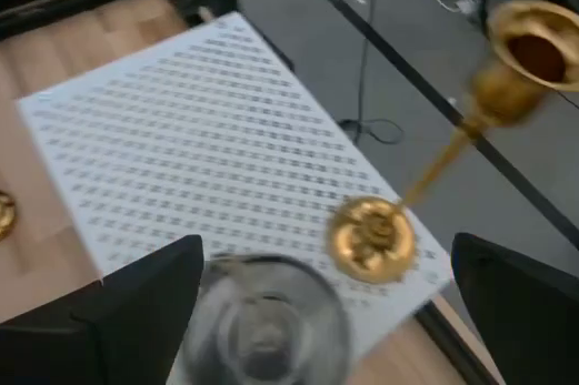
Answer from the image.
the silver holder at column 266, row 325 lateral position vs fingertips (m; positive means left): 0.03
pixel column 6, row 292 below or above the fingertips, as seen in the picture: below
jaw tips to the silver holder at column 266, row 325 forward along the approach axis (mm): 95
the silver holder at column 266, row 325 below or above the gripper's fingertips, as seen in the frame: below
